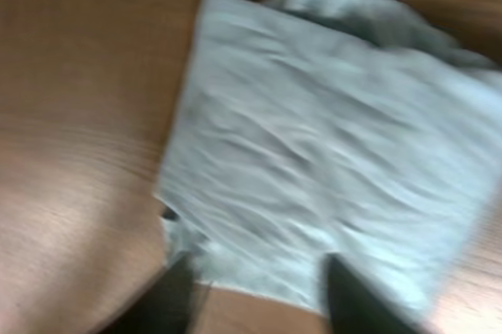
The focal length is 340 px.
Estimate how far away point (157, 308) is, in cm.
6.2
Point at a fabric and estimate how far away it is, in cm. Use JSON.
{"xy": [355, 132], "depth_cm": 20.0}
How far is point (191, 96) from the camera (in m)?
0.253
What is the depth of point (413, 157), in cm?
19.5
